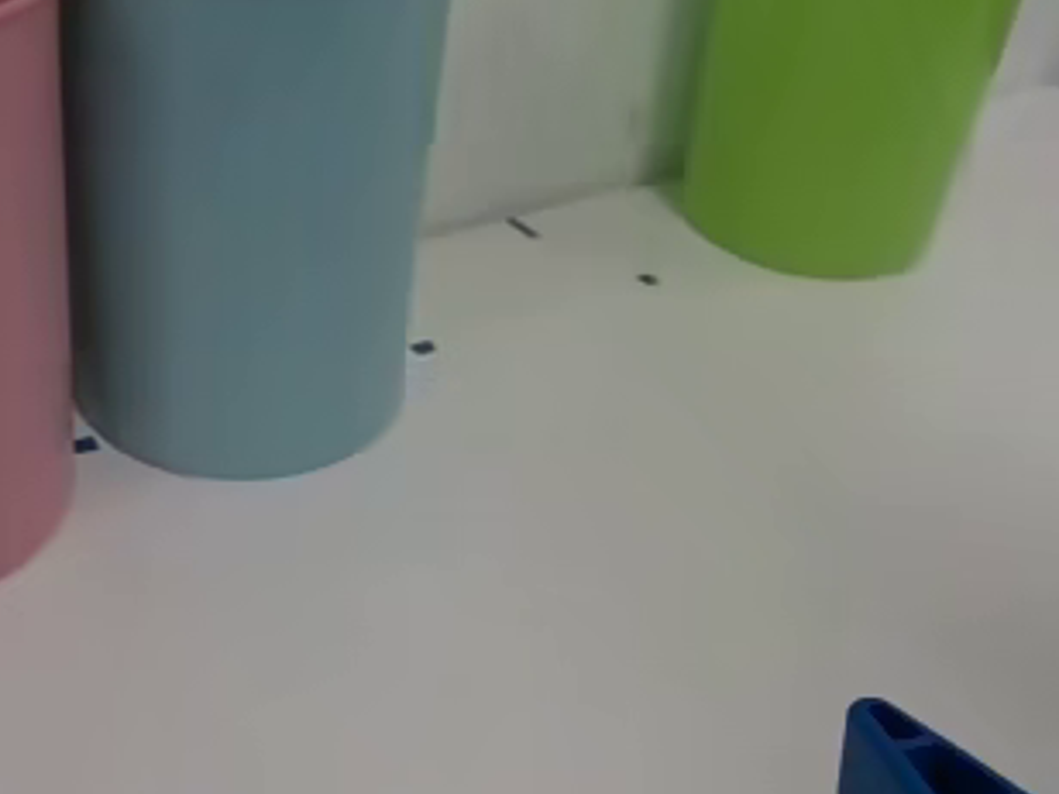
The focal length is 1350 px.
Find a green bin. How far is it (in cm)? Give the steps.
Position in the image: (864, 1)
Endpoints: (718, 16), (995, 67)
Span in the image = √((995 - 718)² + (67 - 16)²) = 282 px
Real span ≈ 14.5 cm
Depth = focal length × real span / span in the image = 1350 × 14.5 / 282 = 69.4 cm
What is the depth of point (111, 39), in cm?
47.8
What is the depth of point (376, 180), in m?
0.522
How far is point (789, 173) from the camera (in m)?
0.738
